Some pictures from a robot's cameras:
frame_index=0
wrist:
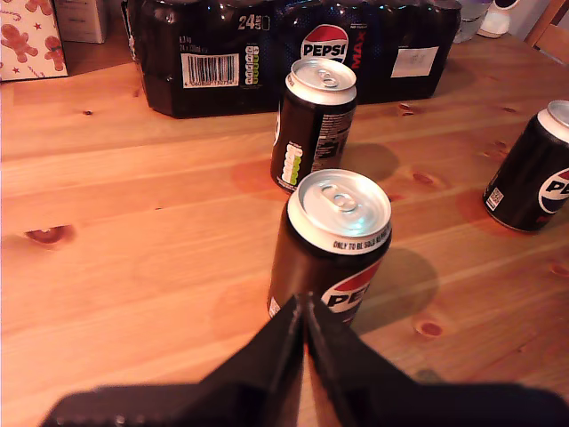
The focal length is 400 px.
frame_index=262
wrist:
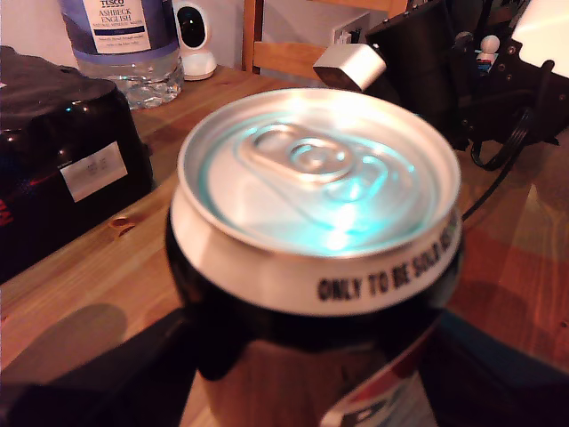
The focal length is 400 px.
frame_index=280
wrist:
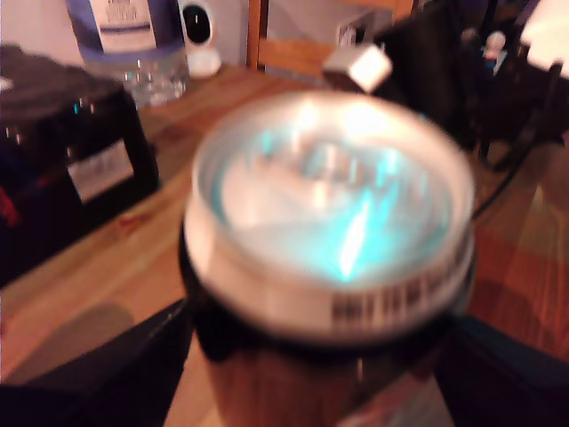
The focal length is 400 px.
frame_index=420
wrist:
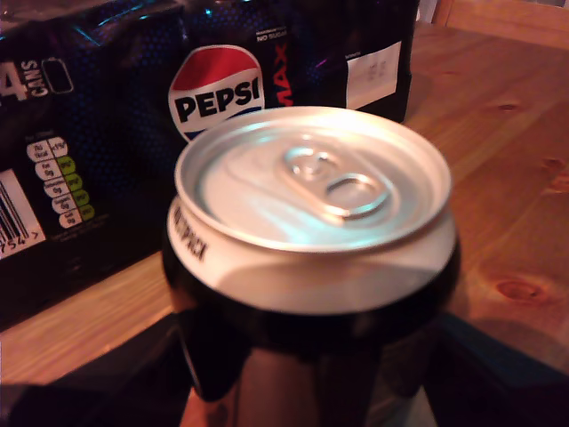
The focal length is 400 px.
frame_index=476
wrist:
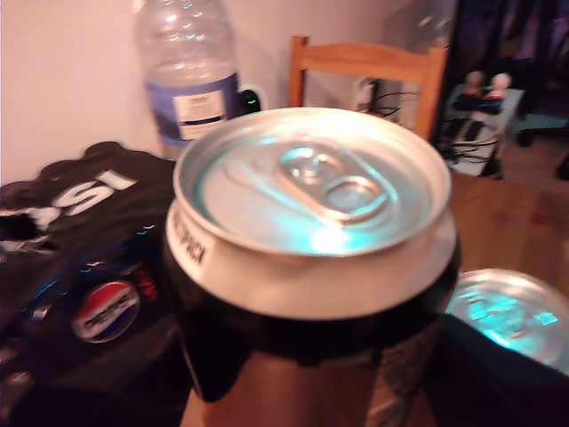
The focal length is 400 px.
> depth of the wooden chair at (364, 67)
around 809 millimeters
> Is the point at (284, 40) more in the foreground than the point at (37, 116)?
nope
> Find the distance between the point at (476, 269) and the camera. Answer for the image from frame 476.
around 459 millimeters
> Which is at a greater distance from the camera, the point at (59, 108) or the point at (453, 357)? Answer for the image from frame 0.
the point at (59, 108)
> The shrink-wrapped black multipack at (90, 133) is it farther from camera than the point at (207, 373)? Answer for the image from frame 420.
yep
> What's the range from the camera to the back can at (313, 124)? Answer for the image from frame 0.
around 327 millimeters
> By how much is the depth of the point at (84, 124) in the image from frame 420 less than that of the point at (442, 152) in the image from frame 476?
1257 millimeters
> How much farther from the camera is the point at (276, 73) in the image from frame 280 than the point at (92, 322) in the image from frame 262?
497 millimeters
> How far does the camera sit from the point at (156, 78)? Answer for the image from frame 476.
around 608 millimeters
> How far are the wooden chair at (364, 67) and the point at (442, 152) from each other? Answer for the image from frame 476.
around 734 millimeters
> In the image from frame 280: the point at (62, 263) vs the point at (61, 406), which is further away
the point at (62, 263)
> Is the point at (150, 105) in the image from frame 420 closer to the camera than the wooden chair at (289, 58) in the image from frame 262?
yep
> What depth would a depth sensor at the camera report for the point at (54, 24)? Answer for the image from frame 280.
around 565 millimeters
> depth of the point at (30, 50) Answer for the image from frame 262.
around 556 millimeters
